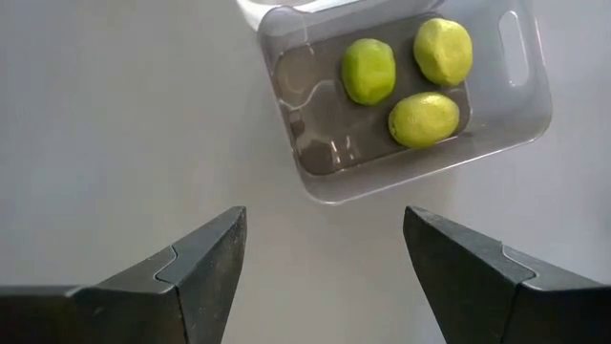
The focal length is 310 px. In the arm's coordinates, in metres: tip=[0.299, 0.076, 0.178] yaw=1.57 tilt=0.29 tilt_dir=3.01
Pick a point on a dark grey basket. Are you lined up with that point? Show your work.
Dark grey basket: pixel (496, 125)
Spot straight below the gripper: (307, 178)
Offset right in the picture ≈ 0.161 m
Offset up in the picture ≈ 0.048 m
Picture right, in the arm's axes = (cos(yaw), sin(yaw)) = (cos(1.57), sin(1.57)) = (0.001, 1.000)
Picture up, in the arm's axes = (-sin(yaw), cos(yaw)) = (-1.000, 0.001)
Move = offset right * picture right + offset up * picture up = 0.161 * (0.001, 1.000) + 0.048 * (-1.000, 0.001) = (-0.048, 0.161) m
Target = tip + move = (0.299, 0.076) + (-0.048, 0.161) = (0.251, 0.237) m
Length of the move = sqrt((-0.048)^2 + 0.161^2) = 0.168 m
Lined up (within 0.02 m)? 0.168 >= 0.02, so no
